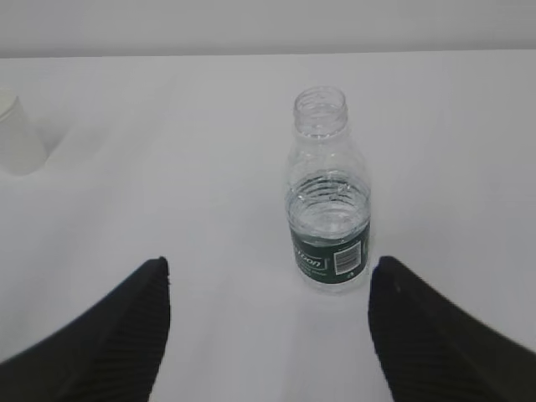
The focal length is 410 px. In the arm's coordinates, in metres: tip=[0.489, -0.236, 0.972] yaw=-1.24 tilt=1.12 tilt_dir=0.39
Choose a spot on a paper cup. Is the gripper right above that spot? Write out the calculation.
Paper cup: pixel (17, 133)
Going straight down, the gripper lands: below the image
Gap right in the image ≈ -0.287 m
Gap up in the image ≈ 0.279 m
Image right, in the arm's axes = (cos(yaw), sin(yaw)) = (cos(-1.24), sin(-1.24)) = (0.325, -0.946)
Image up, in the arm's axes = (-sin(yaw), cos(yaw)) = (0.946, 0.325)
Move = gap right × image right + gap up × image up = -0.287 × (0.325, -0.946) + 0.279 × (0.946, 0.325) = (0.171, 0.362) m
Target = tip + move = (0.489, -0.236) + (0.171, 0.362) = (0.660, 0.126) m
Distance to move = √(0.171² + 0.362²) = 0.400 m
Lined up (within 0.02 m)? 0.400 ≥ 0.02, so no
